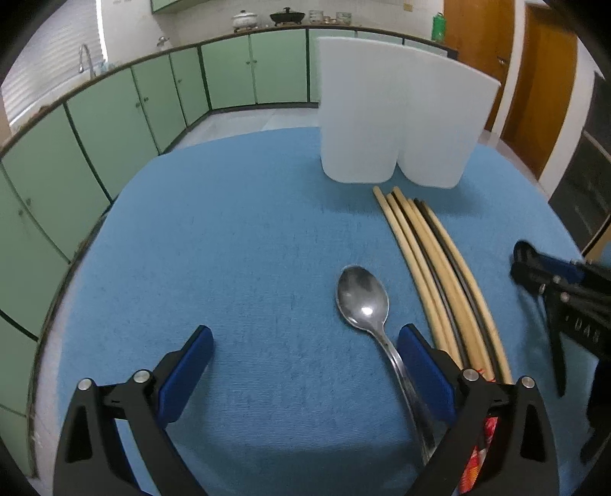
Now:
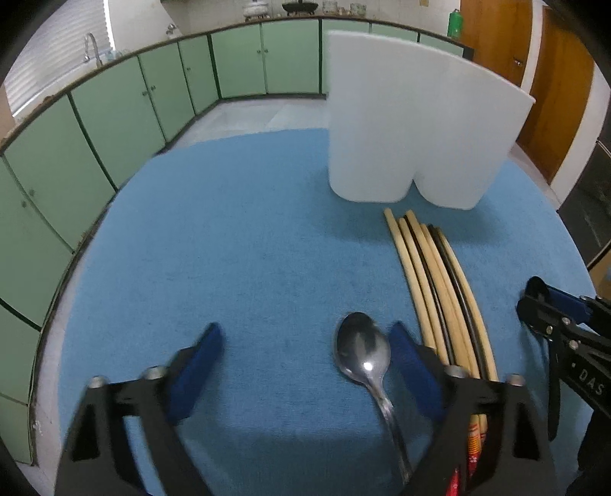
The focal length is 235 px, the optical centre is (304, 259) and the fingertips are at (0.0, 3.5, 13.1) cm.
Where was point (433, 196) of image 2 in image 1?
[416, 177]
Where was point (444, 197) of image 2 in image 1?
[426, 177]
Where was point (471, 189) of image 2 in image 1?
[450, 169]
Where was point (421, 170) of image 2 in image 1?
[404, 154]
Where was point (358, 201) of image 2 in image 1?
[349, 182]
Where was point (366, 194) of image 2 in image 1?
[356, 176]
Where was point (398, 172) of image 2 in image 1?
[383, 157]
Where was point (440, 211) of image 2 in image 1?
[424, 189]
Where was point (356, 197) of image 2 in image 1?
[347, 179]
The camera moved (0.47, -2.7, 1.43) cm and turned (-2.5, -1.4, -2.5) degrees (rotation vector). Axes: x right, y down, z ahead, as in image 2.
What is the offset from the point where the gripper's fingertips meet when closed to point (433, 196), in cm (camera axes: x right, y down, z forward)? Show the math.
Same point in image 1: (416, 177)
Lens distortion: too large to triangulate
Depth by eye ≈ 16.4 cm
Right of the camera ≈ 10.3 cm
Down from the camera ≈ -5.0 cm
From the fingertips = (right, down, depth) - fingertips = (10.3, -5.0, 16.4) - (0.0, 3.5, 13.1) = (10.3, -8.5, 3.3) cm
Between the fingers? no
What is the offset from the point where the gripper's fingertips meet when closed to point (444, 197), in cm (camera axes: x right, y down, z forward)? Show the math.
Same point in image 1: (426, 177)
Lens distortion: too large to triangulate
Depth by eye ≈ 15.8 cm
Right of the camera ≈ 11.1 cm
Down from the camera ≈ -4.9 cm
From the fingertips = (right, down, depth) - fingertips = (11.1, -4.9, 15.8) - (0.0, 3.5, 13.1) = (11.1, -8.4, 2.7) cm
Between the fingers? no
